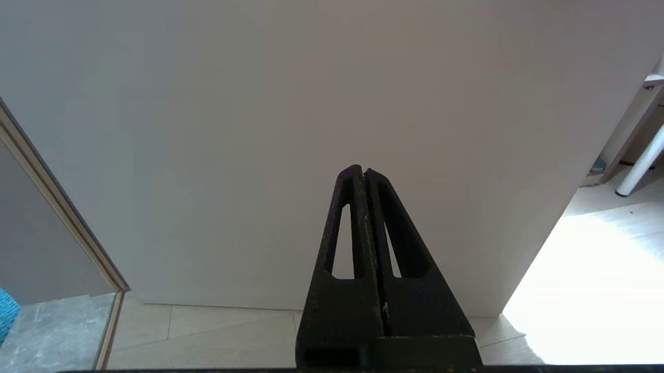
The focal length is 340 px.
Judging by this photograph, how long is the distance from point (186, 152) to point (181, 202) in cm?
11.8

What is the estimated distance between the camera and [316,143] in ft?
1.705

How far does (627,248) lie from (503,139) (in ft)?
2.897

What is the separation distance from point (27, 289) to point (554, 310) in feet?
4.424

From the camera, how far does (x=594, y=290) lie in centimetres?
93.0

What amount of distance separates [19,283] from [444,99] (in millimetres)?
1030

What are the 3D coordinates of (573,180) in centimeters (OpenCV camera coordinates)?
(41.3, -2.4, 56.3)

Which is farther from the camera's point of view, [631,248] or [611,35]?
[631,248]

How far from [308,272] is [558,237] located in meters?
0.840

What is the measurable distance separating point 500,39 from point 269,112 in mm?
318

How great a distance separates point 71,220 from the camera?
0.674 meters

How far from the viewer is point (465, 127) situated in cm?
49.8

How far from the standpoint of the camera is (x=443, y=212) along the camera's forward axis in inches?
24.16

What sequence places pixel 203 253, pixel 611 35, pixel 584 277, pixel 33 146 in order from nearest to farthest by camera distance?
pixel 611 35
pixel 33 146
pixel 203 253
pixel 584 277

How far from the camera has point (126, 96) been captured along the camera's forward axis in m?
0.469

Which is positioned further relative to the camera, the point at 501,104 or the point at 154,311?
the point at 154,311

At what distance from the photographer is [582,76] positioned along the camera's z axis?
44.6 cm

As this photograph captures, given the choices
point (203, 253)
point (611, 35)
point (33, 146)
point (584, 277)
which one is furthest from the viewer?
point (584, 277)

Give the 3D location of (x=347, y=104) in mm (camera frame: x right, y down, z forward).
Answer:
(24, -127, 477)

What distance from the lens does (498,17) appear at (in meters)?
0.399

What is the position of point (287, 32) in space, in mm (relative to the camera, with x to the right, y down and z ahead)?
(-53, -199, 412)

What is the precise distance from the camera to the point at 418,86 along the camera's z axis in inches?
18.02

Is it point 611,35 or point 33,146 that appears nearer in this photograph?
point 611,35
